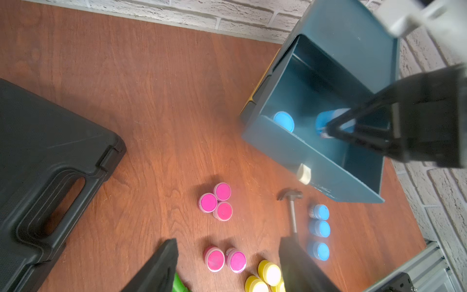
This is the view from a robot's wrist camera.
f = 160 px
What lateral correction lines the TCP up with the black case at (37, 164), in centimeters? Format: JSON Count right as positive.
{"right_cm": -25.7}
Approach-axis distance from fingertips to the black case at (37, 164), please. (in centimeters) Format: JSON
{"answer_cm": 12.4}
